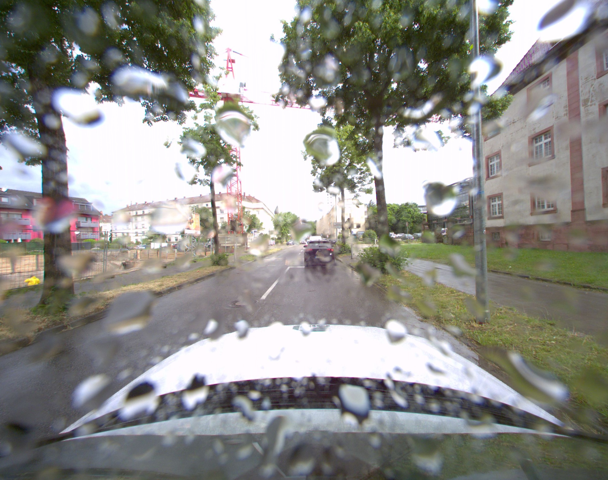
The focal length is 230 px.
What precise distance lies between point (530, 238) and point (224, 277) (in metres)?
20.5

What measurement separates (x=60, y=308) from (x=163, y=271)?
7.02 meters

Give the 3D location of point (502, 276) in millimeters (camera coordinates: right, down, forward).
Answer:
(6055, 1164, 7080)

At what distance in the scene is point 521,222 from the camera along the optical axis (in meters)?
16.3

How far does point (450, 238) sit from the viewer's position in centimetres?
2445

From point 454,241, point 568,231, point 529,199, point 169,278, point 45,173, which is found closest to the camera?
point 45,173

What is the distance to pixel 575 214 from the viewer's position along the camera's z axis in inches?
512

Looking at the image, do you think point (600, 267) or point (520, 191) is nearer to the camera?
point (600, 267)

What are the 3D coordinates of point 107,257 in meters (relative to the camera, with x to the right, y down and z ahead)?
(-8.65, 0.82, 9.78)

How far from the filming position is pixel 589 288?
5136 mm

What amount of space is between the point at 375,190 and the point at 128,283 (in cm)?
1027

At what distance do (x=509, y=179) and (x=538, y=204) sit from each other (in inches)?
113

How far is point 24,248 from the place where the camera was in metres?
36.6

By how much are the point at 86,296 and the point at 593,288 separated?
1166 centimetres

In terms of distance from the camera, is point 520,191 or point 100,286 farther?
point 520,191

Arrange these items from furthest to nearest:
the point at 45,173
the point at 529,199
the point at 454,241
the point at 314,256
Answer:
the point at 454,241, the point at 529,199, the point at 314,256, the point at 45,173

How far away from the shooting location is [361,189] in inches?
847

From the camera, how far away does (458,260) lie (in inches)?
416

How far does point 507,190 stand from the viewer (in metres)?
17.4

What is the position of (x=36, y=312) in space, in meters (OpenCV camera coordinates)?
(-5.46, 1.47, 4.58)

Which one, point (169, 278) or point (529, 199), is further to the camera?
point (529, 199)

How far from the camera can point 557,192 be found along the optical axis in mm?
13871

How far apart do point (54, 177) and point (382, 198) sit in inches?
379
